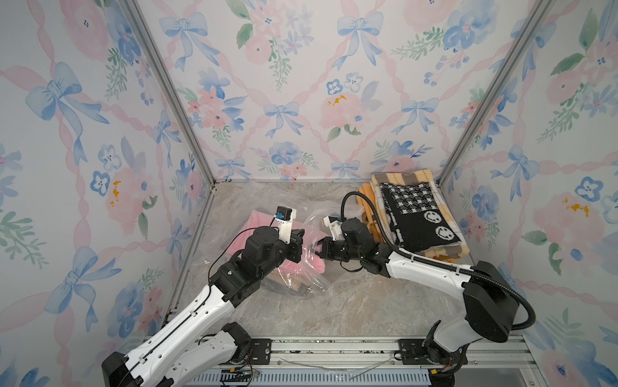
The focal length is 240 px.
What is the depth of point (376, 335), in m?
0.80
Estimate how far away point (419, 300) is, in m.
0.86
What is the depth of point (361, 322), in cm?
81.8
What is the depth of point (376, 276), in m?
0.92
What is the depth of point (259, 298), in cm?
87.0
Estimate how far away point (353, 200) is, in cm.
116.2
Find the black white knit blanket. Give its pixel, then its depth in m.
(395, 195), 1.009 m
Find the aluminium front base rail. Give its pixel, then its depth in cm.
(305, 354), 76.7 cm
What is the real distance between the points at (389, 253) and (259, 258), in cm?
32.2
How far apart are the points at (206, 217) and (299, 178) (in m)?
0.49
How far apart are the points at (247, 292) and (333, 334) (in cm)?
42.7
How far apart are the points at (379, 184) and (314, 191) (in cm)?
31.6
